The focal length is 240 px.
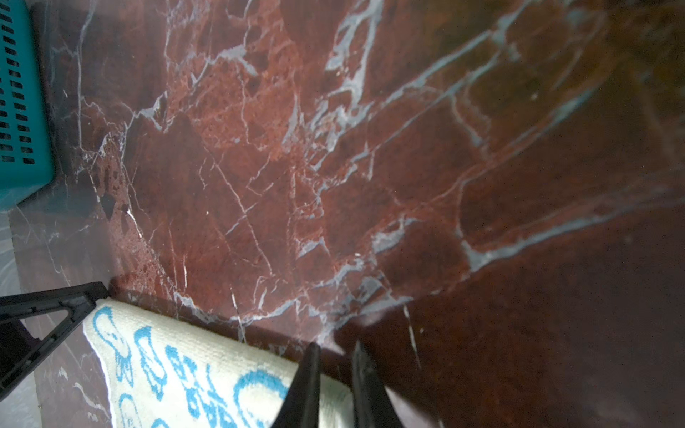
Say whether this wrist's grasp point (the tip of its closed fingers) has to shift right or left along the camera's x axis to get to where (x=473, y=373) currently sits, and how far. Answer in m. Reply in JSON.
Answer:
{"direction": "right", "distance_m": 0.045}

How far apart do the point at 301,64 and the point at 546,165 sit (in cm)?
9.0

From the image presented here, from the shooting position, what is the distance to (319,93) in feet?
0.313

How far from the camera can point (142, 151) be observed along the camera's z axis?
170 mm

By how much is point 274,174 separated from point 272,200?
0.038 ft

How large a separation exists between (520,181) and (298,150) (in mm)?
78

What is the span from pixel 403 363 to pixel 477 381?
23mm

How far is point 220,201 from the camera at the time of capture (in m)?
0.132

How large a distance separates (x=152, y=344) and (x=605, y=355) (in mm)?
224

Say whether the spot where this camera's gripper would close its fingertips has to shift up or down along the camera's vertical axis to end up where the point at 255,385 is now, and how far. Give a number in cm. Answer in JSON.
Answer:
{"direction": "down", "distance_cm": 2.3}

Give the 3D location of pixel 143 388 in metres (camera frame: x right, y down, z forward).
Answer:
(-0.150, 0.128, 0.190)

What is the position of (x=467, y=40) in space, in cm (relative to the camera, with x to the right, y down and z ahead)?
(3.9, -4.7, 7.0)

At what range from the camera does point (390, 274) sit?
87 mm

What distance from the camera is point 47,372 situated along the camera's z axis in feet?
1.297

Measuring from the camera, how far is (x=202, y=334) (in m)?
0.143

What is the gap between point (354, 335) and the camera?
3.83 inches

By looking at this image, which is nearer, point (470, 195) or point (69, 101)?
point (470, 195)

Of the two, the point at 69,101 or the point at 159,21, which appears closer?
the point at 159,21

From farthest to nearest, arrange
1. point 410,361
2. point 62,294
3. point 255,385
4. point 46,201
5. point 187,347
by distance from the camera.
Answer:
1. point 46,201
2. point 62,294
3. point 187,347
4. point 255,385
5. point 410,361

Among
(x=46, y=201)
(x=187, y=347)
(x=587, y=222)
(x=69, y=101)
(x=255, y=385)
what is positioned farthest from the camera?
(x=46, y=201)

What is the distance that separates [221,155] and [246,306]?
0.077 metres

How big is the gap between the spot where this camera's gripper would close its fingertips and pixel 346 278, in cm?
2.8

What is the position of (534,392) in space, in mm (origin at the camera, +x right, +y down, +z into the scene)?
(58, 48, 69)

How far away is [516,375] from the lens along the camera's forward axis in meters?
0.071

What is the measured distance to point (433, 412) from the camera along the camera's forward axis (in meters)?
0.084

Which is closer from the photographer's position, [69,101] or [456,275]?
[456,275]

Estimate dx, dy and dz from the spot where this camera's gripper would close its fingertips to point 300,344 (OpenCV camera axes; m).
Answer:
(-0.014, 0.005, 0.018)
